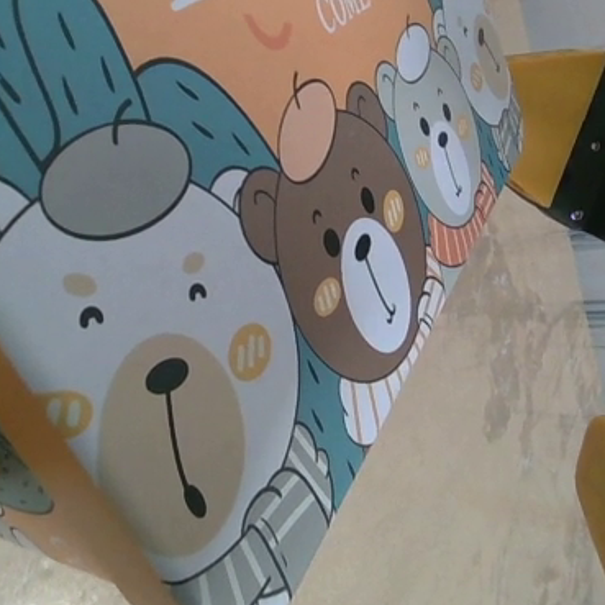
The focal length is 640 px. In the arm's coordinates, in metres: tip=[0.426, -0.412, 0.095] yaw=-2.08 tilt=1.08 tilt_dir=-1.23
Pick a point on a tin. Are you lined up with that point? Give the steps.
Tin: pixel (161, 154)
Going straight down, the gripper lands at: (272, 448)
Error right in the image ≈ -0.026 m
Error up in the image ≈ 0.037 m
Image right, in the arm's axes = (cos(yaw), sin(yaw)) = (cos(-2.08), sin(-2.08)) = (-0.487, -0.873)
Image up, in the arm's axes = (-sin(yaw), cos(yaw)) = (0.873, -0.487)
Move = error right · image right + error up · image up = -0.026 · (-0.487, -0.873) + 0.037 · (0.873, -0.487) = (0.045, 0.005) m
Target = tip + move = (0.426, -0.412) + (0.045, 0.005) = (0.471, -0.407) m
Length of the move = √(0.045² + 0.005²) = 0.045 m
Lined up (within 0.02 m)? 0.045 ≥ 0.02, so no
